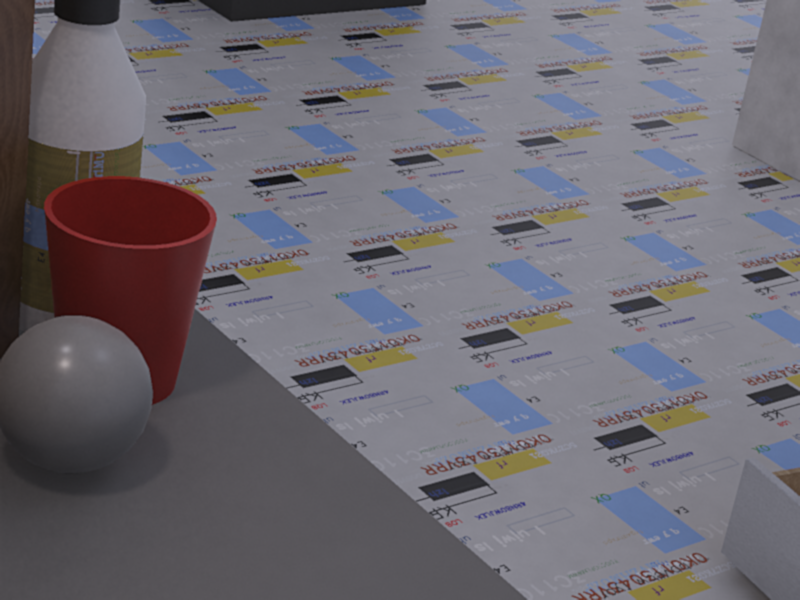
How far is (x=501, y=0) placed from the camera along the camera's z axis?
381.9 centimetres

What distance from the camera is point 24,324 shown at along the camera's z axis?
86.1 centimetres

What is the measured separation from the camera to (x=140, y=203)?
831 millimetres

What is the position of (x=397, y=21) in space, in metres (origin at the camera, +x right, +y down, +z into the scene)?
(-0.005, -0.564, 3.587)

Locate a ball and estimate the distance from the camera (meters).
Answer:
(73,394), 0.720 meters

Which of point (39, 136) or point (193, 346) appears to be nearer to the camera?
point (39, 136)

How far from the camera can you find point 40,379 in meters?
0.72

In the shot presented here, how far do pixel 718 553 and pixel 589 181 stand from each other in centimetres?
106.9

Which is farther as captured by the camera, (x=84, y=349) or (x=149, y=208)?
(x=149, y=208)

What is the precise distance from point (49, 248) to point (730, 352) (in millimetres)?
1788

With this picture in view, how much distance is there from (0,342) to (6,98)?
0.12 metres

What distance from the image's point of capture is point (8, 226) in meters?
0.81

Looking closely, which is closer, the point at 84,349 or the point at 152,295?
the point at 84,349

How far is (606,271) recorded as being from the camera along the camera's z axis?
2.65 metres

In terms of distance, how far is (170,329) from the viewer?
31.43 inches

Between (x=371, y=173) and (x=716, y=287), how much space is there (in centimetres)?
58.9

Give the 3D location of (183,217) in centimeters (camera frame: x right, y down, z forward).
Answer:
(-10.1, -3.8, 82.6)

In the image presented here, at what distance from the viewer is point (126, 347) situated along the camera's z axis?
2.435 ft
